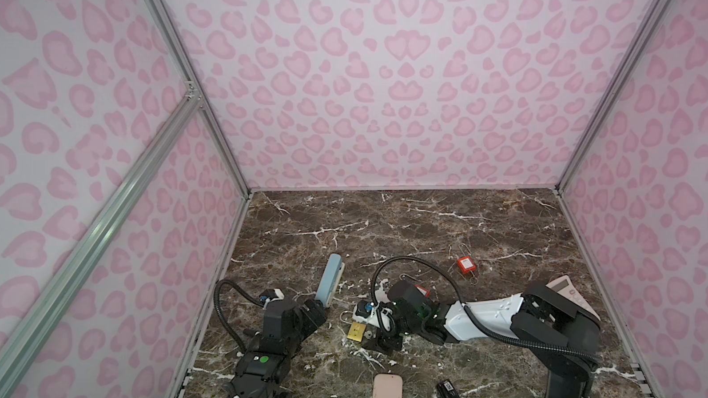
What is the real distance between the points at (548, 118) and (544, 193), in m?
0.283
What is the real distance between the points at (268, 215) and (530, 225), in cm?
89.9
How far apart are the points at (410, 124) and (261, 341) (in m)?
0.755
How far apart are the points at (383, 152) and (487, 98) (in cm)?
37.3
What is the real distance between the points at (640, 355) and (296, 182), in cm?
119.7
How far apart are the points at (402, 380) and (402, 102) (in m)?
0.768
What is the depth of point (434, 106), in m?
1.023
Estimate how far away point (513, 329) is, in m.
0.495
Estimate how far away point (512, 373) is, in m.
0.825
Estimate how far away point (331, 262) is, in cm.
96.1
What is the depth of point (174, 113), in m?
0.863
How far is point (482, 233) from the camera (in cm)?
110.2
